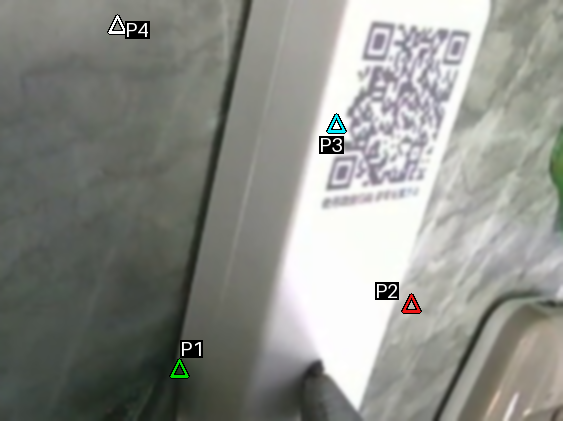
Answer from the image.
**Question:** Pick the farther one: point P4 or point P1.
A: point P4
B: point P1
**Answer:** B

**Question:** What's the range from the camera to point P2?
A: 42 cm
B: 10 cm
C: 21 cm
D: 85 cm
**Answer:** C

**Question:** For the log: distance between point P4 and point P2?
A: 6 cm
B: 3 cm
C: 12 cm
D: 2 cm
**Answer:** C

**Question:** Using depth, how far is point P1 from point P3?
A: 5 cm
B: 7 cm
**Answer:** A

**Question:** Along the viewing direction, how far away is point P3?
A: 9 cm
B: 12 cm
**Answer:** B

